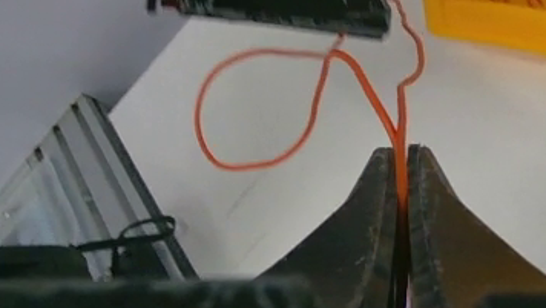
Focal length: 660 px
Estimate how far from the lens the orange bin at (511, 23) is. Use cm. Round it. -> 37 centimeters
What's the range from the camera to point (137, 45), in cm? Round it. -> 74 centimeters
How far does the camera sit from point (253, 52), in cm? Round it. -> 58 centimeters
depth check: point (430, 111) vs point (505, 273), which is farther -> Point (430, 111)
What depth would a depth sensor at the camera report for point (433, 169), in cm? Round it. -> 12 centimeters
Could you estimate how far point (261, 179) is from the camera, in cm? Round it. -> 52 centimeters
